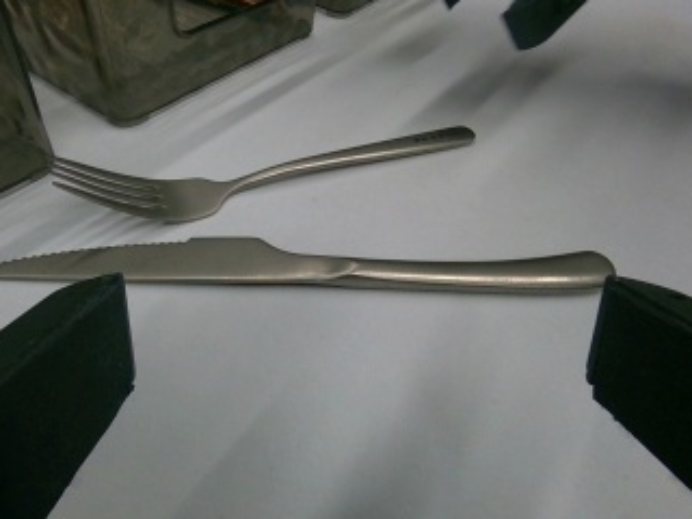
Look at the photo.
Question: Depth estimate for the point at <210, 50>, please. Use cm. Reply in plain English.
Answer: It's 22.5 cm away.

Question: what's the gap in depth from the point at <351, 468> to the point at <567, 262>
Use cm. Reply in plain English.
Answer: That's about 6.2 cm.

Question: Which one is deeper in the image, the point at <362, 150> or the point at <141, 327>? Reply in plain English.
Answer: That's the point at <362, 150>.

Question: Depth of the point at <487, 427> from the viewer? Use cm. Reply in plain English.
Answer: Looks like 14.4 cm.

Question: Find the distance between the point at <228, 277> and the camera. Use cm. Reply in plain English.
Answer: The point at <228, 277> sits about 16.0 cm away.

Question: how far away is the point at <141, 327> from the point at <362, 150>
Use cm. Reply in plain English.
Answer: Estimated: 12.5 cm.

